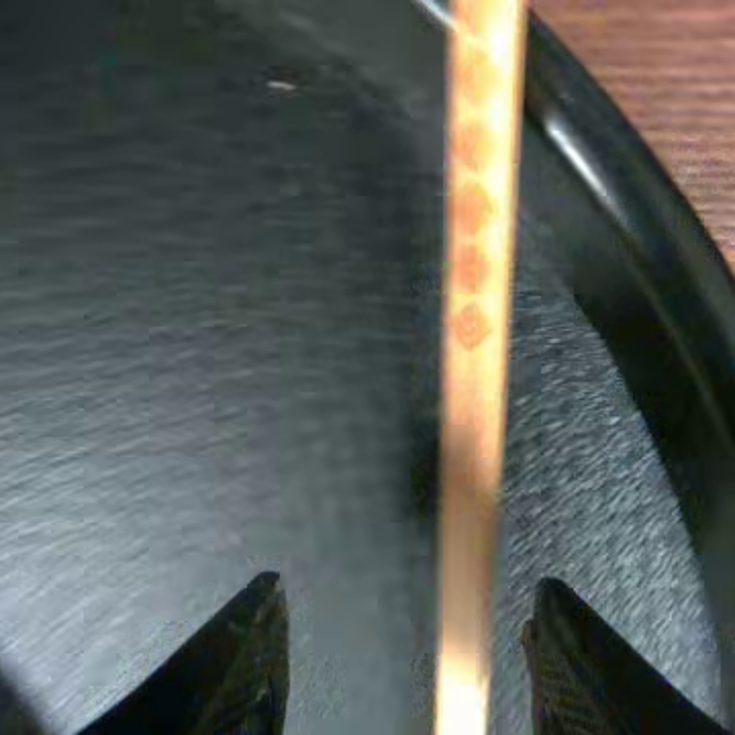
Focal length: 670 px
**Question:** How far must the arm move sideways so the gripper is aligned with the chopstick near (474, 309)? In mm, please.
**Answer:** Something like 9 mm right.

**Question:** What distance along the pointing axis separates the jaws from the chopstick near (474, 309)? In mm, please.
**Answer:** The chopstick near (474, 309): 12 mm.

**Question:** how far is the chopstick near (474, 309) off the gripper line vertically in the hand cam
In mm, please.
**Answer:** Just 41 mm up.

